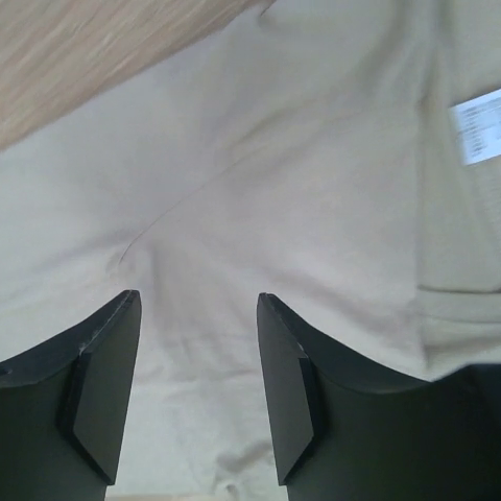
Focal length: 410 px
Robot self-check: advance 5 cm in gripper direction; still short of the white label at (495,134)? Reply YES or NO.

YES

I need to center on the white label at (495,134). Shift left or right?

right

